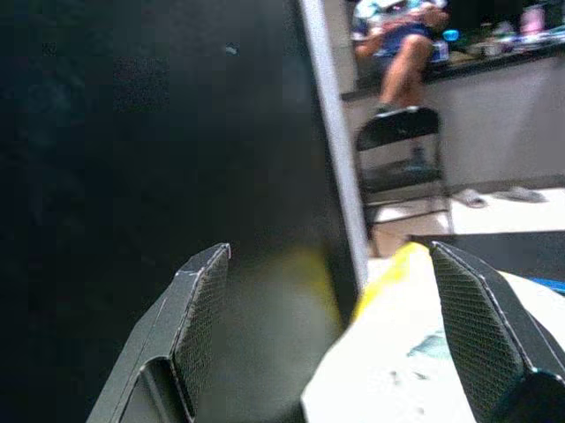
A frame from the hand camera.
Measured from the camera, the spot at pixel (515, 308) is 0.08 m away.
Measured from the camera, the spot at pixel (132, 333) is 0.07 m away.
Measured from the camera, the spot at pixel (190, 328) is 0.08 m away.
